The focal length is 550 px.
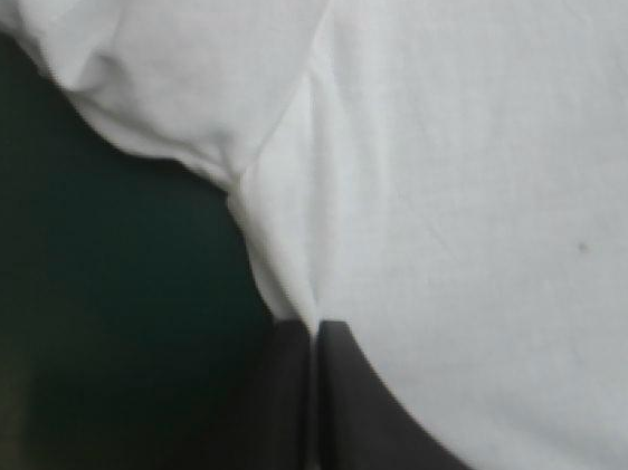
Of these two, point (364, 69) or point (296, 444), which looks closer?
point (296, 444)

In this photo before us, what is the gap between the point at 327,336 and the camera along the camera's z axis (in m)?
0.108

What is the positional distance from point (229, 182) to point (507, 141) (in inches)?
2.66

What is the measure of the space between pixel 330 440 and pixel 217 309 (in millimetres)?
44

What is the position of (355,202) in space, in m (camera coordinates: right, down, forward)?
(0.010, -0.007, 0.126)

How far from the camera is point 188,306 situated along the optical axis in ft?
0.398

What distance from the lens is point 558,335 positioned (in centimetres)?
13.0

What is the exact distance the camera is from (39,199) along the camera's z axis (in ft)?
0.389

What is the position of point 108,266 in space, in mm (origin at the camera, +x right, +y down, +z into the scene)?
(-44, 7, 120)

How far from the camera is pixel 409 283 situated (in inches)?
4.95

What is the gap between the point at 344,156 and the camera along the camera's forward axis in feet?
0.414

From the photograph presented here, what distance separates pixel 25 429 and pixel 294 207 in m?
0.073

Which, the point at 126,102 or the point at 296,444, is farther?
the point at 126,102

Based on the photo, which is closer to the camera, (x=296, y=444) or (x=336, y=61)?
(x=296, y=444)

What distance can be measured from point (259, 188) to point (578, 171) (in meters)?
0.077

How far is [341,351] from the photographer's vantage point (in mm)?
101

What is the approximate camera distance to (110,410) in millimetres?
119

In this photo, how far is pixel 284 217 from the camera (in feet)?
0.401

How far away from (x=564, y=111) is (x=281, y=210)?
0.075 metres

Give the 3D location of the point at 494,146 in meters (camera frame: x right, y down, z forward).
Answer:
(0.043, -0.021, 0.133)
